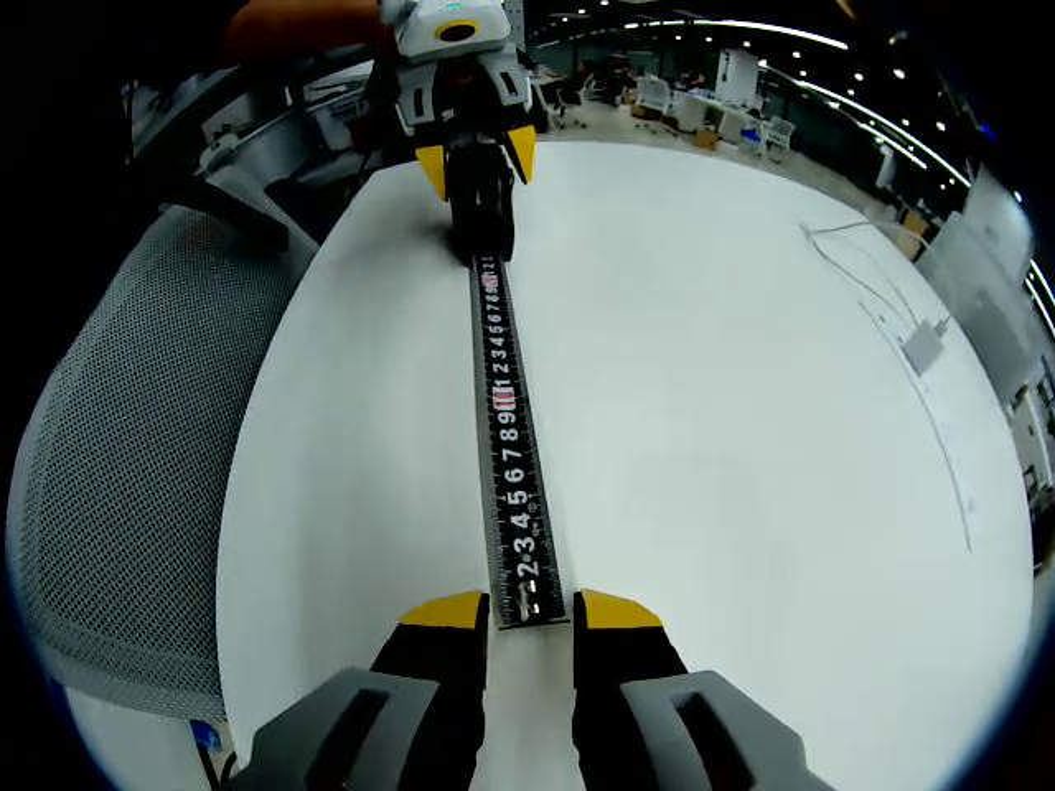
1. how wide is the tape measure, more than 5 centimeters?
No
